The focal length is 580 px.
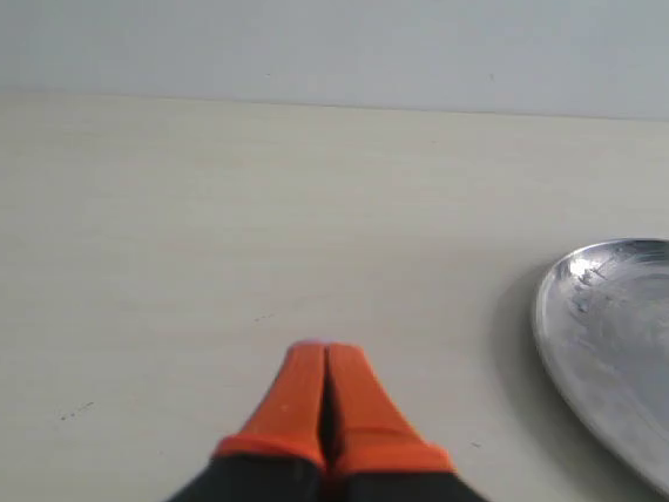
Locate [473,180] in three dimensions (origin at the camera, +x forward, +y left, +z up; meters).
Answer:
(0.543, -0.130, 0.067)

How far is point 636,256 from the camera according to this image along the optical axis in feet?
1.44

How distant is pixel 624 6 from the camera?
60.6cm

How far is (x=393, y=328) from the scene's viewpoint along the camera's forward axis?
37.6cm

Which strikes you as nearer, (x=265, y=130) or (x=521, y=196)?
(x=521, y=196)

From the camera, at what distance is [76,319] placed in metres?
0.36

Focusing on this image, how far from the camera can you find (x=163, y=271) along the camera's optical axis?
403mm

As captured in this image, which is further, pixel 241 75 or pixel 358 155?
pixel 241 75

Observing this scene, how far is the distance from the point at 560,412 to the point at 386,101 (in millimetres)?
424

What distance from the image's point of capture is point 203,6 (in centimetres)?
58.2

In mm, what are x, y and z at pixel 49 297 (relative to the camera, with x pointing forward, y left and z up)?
(374, 184, -30)

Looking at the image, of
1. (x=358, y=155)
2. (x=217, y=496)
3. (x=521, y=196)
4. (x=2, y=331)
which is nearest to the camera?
(x=217, y=496)

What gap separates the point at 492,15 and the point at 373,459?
61.6 centimetres

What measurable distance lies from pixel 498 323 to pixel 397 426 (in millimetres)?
317

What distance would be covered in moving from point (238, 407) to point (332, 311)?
9.5cm

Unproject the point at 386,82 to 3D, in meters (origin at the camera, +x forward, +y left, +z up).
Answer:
(0.645, -0.058, 0.189)

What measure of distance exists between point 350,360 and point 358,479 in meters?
0.04

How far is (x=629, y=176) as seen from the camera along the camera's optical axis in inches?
22.39

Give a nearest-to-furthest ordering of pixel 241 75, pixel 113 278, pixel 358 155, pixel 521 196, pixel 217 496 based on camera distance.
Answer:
1. pixel 217 496
2. pixel 113 278
3. pixel 521 196
4. pixel 358 155
5. pixel 241 75

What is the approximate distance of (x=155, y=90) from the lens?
2.079 ft

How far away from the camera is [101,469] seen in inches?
11.18

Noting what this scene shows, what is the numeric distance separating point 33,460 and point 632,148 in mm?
608

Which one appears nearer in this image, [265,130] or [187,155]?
[187,155]
